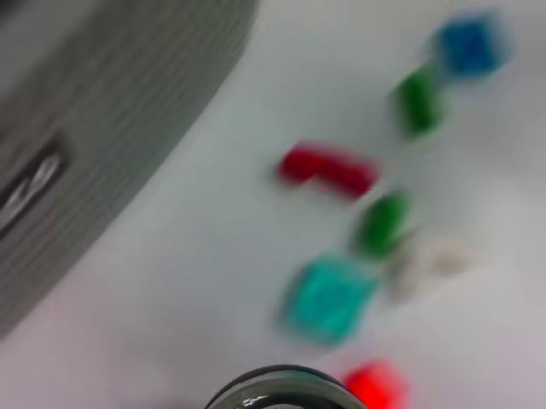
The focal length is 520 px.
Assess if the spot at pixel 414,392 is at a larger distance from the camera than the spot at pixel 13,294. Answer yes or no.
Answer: yes
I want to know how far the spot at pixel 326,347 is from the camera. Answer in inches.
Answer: 10.1in
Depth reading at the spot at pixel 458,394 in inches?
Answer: 10.2in
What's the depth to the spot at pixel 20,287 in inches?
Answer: 7.7in
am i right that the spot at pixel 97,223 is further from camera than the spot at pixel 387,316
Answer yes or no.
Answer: no
